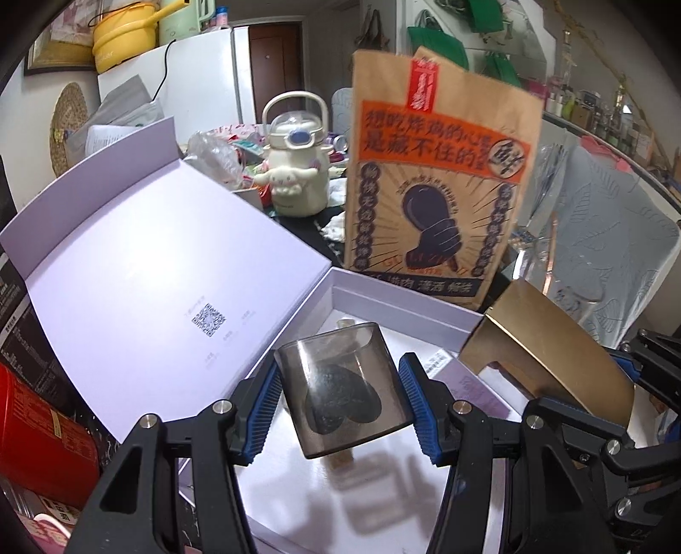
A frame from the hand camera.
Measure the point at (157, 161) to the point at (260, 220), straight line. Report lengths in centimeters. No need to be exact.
As the crow flies, the point at (157, 161) to the point at (260, 220) is 15 centimeters.

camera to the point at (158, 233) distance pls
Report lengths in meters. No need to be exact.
Measured from the camera, the point at (158, 233) is 0.18 meters away.

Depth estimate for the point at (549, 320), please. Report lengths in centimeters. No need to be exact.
From the viewpoint of this photo, the point at (549, 320) is 9 centimeters away.

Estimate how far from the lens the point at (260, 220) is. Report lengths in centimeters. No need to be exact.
Looking through the camera, the point at (260, 220) is about 23 centimeters away.

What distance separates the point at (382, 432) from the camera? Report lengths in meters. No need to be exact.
The point at (382, 432) is at a depth of 0.08 meters.

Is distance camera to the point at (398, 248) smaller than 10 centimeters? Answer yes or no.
no

